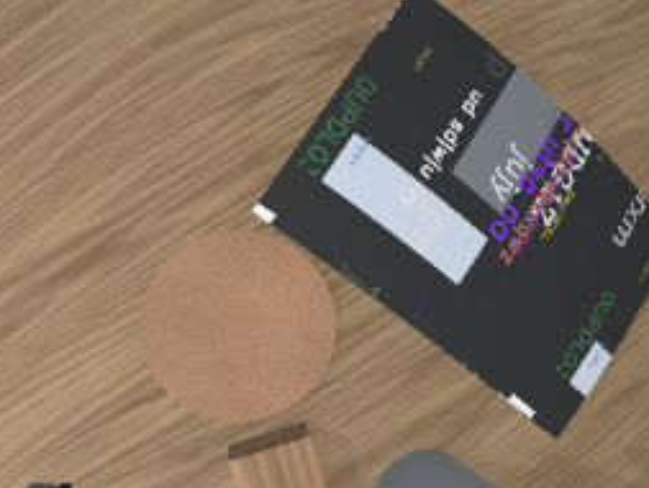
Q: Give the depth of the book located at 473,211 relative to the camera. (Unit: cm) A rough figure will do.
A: around 28 centimeters
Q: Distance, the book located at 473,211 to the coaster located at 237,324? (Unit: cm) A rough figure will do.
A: around 14 centimeters
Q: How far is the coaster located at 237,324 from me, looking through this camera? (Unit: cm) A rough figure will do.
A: around 28 centimeters
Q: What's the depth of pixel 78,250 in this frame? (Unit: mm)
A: around 265 millimeters
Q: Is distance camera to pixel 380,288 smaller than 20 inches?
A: yep
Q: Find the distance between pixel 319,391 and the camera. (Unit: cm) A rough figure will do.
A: around 29 centimeters
